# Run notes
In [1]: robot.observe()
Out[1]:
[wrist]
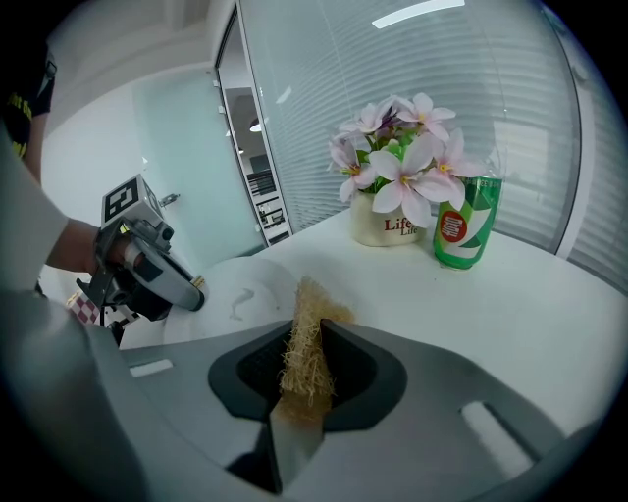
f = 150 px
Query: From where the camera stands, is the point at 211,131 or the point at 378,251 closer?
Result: The point at 378,251.
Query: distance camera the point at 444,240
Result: Approximately 135 millimeters.
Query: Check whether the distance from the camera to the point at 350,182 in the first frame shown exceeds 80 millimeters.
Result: Yes.
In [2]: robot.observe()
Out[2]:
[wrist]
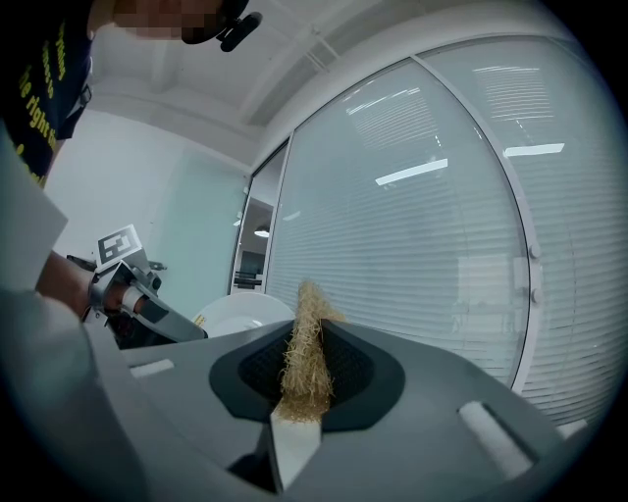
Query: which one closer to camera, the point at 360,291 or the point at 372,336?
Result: The point at 372,336.
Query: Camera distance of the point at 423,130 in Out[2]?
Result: Approximately 370 millimeters.
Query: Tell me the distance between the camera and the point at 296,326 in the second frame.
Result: Approximately 90 millimeters.
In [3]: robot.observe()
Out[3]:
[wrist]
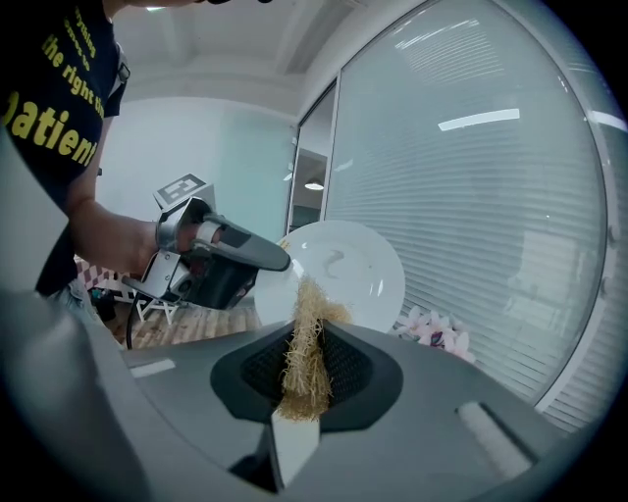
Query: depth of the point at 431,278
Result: Approximately 360 millimeters.
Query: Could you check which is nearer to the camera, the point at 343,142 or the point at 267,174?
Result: The point at 343,142.
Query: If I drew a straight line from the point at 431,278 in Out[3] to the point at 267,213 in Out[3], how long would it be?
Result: Approximately 1589 millimeters.
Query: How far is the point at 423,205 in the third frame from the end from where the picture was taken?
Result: Approximately 104 millimeters.
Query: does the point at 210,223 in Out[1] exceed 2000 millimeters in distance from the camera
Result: No.
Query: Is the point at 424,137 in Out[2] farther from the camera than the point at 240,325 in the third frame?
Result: No.
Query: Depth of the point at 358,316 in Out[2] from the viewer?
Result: Approximately 442 millimeters.
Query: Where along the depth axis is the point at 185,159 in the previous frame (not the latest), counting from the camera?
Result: Approximately 1171 millimeters.
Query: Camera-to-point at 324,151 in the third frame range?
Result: Approximately 1865 millimeters.
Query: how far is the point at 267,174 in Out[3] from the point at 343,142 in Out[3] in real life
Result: Approximately 1061 millimeters.
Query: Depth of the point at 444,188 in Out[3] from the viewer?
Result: Approximately 324 millimeters.
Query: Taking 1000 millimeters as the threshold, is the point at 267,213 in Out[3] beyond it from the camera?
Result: Yes.
